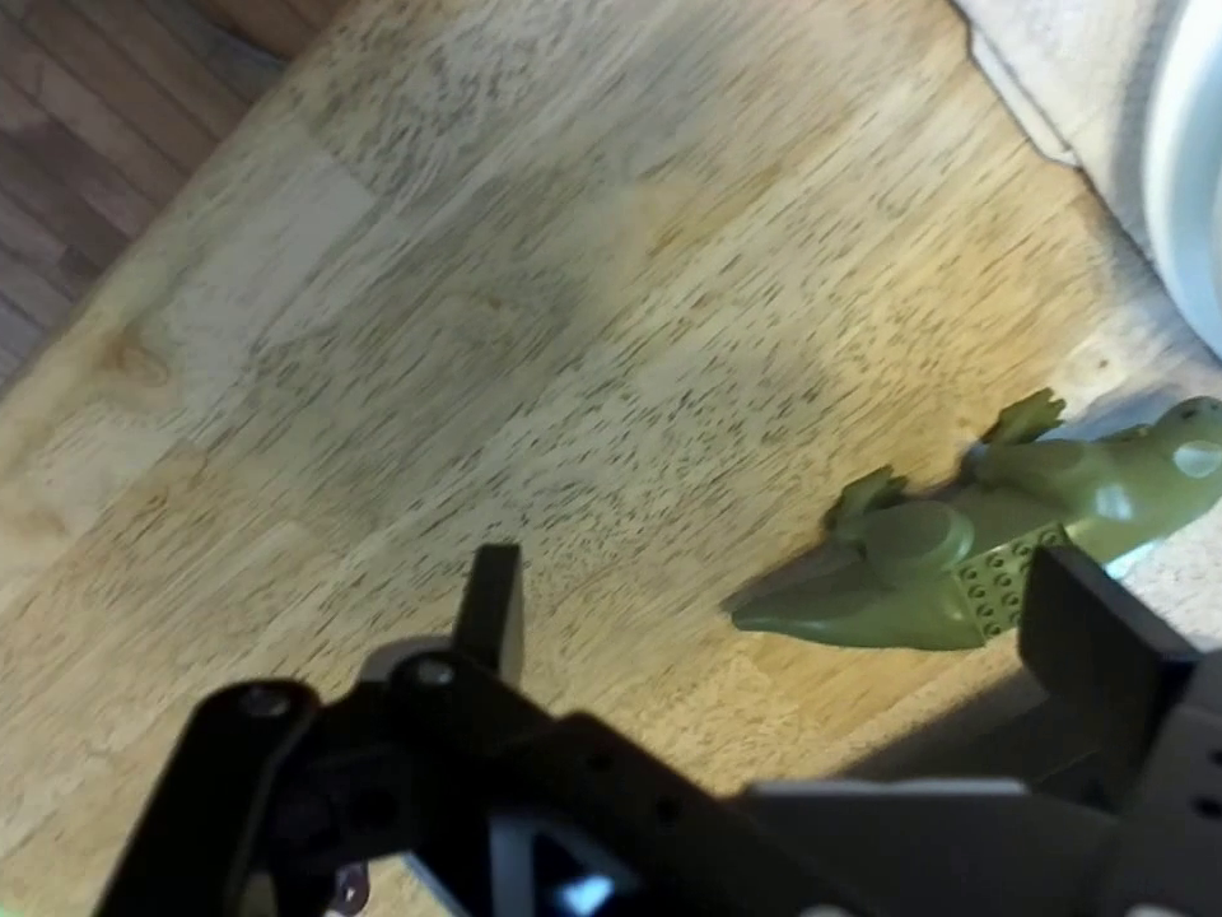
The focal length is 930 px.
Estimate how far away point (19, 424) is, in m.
0.285
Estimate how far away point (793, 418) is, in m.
0.303
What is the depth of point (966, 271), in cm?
28.4
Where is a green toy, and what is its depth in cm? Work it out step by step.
Position in the image: (1106, 492)
Edges: (785, 633), (1221, 404)
Apparent size = √((1221 − 785)² + (633 − 404)²) = 492 px
Actual size ≈ 15.0 cm
Distance = focal length × actual size ÷ apparent size = 930 × 15.0 ÷ 492 = 28.4 cm
